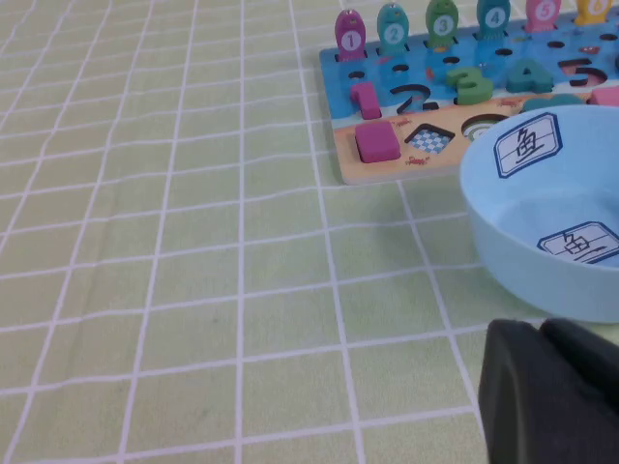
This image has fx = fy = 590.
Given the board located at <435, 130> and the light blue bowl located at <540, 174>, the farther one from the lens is the board.
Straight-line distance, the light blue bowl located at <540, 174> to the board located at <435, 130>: 8 cm.
